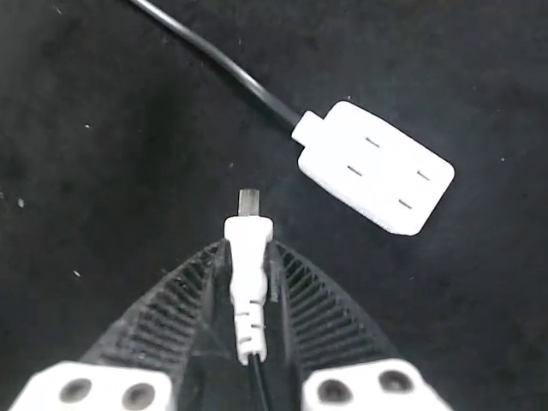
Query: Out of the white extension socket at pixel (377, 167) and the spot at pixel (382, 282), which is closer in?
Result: the white extension socket at pixel (377, 167)
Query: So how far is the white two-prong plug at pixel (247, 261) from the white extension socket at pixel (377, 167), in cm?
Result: 6 cm
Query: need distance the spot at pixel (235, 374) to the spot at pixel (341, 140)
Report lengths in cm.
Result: 10 cm
